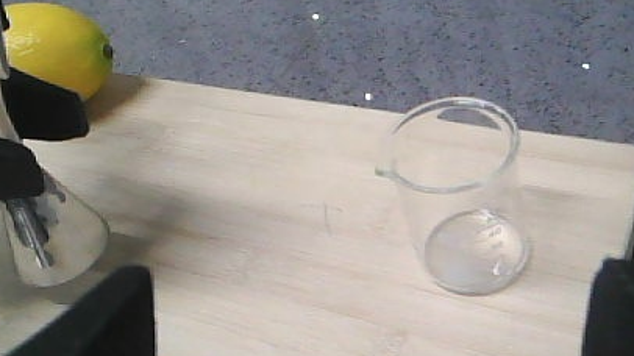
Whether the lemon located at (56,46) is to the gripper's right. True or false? False.
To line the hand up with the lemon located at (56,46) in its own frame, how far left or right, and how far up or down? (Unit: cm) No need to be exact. Shift 17 cm left and 4 cm down.
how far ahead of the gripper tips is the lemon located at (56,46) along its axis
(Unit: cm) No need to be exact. 30 cm or so.
